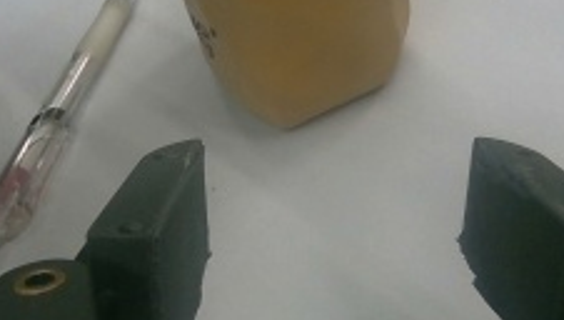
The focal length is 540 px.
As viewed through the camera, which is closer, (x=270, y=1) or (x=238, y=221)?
(x=270, y=1)

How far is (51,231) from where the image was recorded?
0.182m

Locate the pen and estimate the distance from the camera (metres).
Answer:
[46, 133], 0.202 metres

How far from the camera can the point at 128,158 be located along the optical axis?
19.6cm

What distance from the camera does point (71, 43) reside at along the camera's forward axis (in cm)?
24.8

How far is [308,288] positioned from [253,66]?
2.68 inches

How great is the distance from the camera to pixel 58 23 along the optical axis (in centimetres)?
25.9

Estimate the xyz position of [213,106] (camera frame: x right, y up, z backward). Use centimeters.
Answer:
(-2.5, 2.0, -20.5)

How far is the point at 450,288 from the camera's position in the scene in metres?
0.143

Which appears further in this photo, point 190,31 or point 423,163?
point 190,31

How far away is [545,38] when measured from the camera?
19.5 cm

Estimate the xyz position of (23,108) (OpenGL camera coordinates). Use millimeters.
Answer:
(-105, 21, -226)

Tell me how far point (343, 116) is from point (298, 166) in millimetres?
25

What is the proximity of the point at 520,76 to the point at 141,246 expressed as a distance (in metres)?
0.157

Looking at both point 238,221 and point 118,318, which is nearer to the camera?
point 118,318

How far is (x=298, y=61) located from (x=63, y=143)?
98 mm

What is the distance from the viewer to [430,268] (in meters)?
0.148

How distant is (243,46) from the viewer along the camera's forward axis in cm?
16.3
